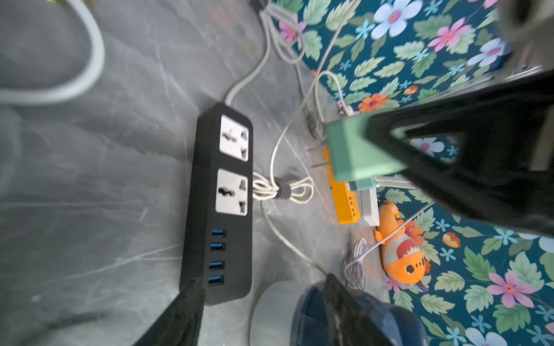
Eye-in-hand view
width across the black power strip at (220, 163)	55 millimeters
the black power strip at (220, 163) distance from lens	163 millimeters
